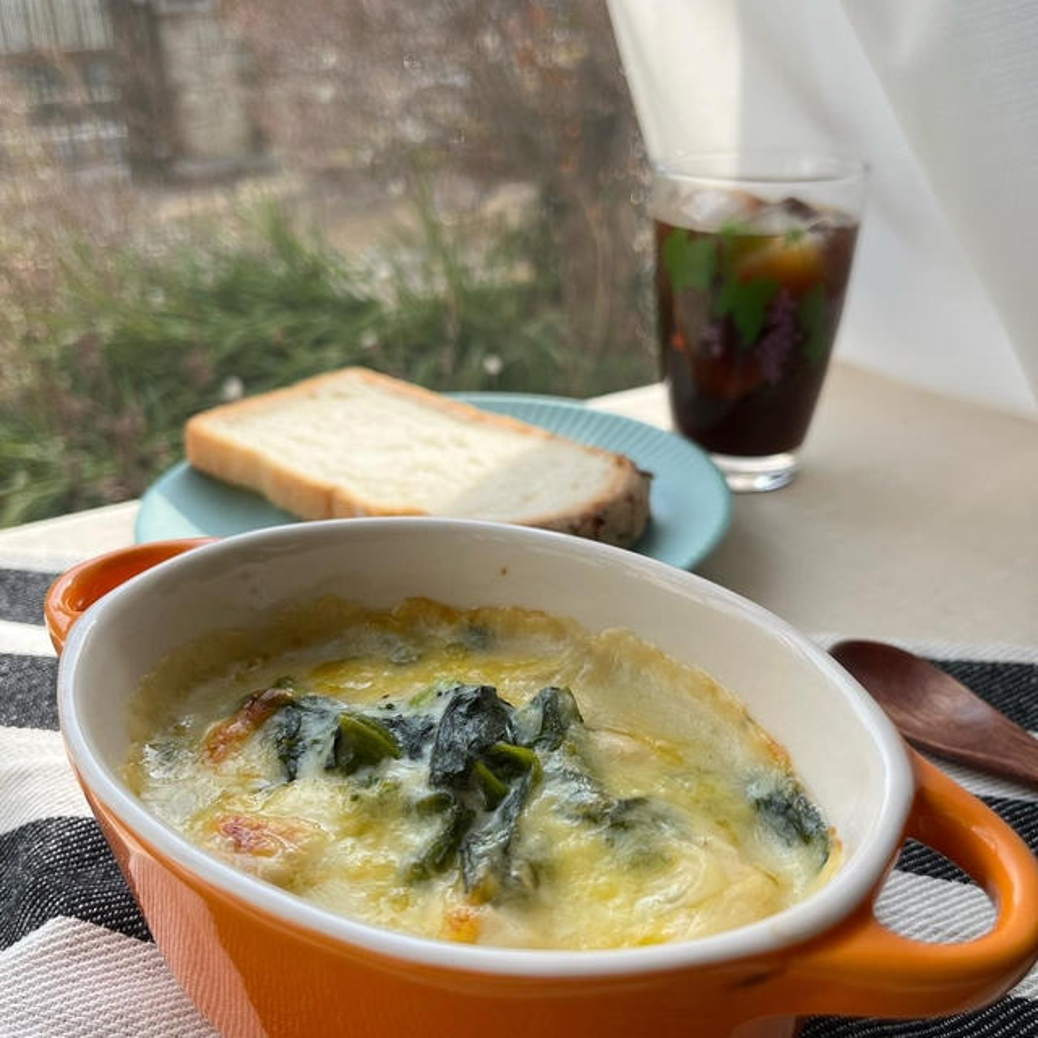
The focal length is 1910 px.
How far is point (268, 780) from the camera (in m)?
0.431
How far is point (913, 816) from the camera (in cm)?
39.1
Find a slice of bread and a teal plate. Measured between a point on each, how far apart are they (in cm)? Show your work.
Slice of bread: pixel (412, 459), depth ≈ 66.1 cm
Teal plate: pixel (647, 446), depth ≈ 67.0 cm
Gap across the image ≈ 8.2 cm
Depth gap = 67.0 - 66.1 = 0.9 cm
Total distance = √(gap across the image² + depth gap²) = √(8.2² + 0.9²) = 8.2 cm
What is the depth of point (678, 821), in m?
0.418
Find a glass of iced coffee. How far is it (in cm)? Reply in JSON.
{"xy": [751, 299], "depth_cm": 64.8}
